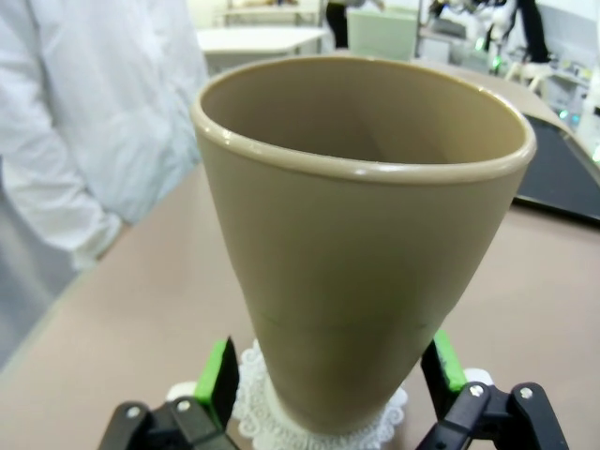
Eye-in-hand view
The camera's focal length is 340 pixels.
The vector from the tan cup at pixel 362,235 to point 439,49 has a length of 284.2 cm.
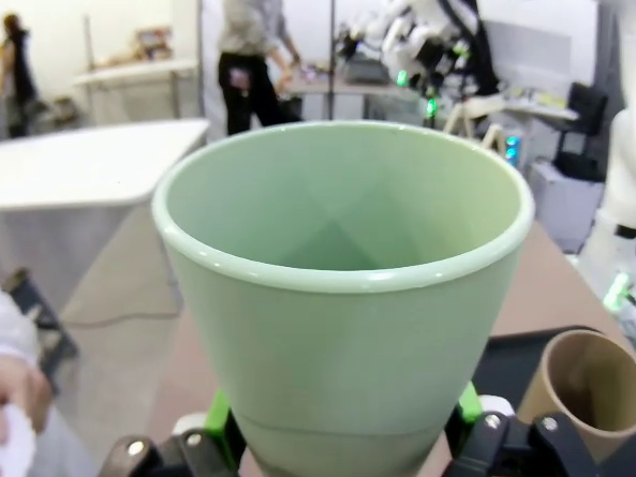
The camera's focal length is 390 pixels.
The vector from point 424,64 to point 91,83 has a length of 284.1 cm.
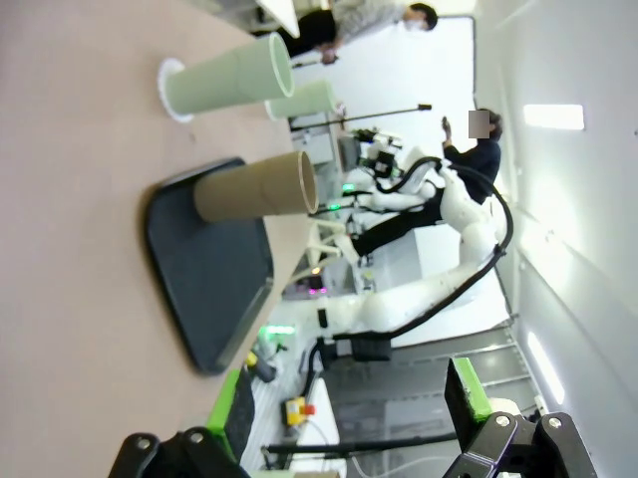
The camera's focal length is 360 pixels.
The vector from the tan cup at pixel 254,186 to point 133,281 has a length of 19.3 cm.
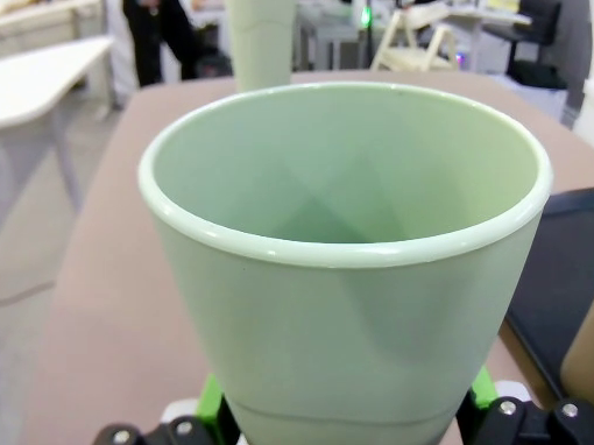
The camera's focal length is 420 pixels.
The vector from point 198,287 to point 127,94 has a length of 301.2 cm.
